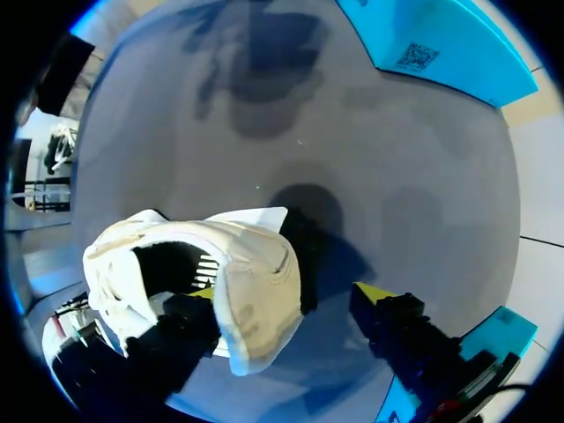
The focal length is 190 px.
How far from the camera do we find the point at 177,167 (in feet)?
0.538

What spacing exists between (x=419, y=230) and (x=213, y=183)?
0.696 ft

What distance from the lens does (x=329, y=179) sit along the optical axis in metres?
0.161

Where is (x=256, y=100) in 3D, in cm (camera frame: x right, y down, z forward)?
(-3.9, -11.6, 15.7)

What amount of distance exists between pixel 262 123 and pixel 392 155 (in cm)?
13.0

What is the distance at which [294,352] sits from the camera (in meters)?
0.175

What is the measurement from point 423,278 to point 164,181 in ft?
1.009

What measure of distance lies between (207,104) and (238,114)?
0.043 m

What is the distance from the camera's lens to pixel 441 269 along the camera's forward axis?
163 millimetres

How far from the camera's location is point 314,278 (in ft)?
0.549

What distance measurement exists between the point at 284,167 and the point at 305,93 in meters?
0.081

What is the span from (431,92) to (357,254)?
0.747 feet

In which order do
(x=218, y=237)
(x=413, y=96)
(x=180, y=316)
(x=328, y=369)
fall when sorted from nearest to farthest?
1. (x=180, y=316)
2. (x=218, y=237)
3. (x=413, y=96)
4. (x=328, y=369)

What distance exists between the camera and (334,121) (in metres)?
0.157

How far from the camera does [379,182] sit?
159 mm

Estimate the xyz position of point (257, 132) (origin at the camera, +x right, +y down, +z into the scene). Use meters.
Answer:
(-0.035, -0.079, 0.160)

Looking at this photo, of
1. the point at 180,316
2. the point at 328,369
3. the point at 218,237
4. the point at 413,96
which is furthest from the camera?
the point at 328,369

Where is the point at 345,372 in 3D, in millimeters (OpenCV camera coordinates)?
(67, 207, 176)

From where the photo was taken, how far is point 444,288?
0.539ft

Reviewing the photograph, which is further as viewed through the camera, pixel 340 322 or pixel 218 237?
pixel 340 322

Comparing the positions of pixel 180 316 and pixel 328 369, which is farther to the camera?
pixel 328 369

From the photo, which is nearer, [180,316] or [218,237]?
[180,316]

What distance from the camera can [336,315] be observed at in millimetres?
170
